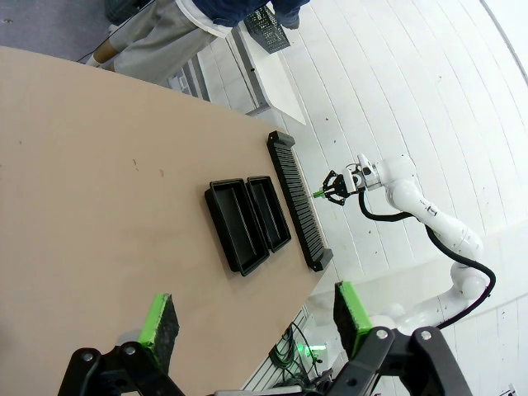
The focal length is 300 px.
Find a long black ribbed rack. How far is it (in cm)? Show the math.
Pixel: (318, 256)
Edges: (276, 131), (323, 269)
Span in pixels = sqrt((323 - 276)^2 + (269 - 131)^2) = 146 px
Real span: about 48.1 cm
Distance = focal length * real span / span in pixels = 300 * 48.1 / 146 = 98.8 cm
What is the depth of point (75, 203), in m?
0.314
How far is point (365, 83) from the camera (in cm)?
190.2
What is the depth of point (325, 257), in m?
1.013
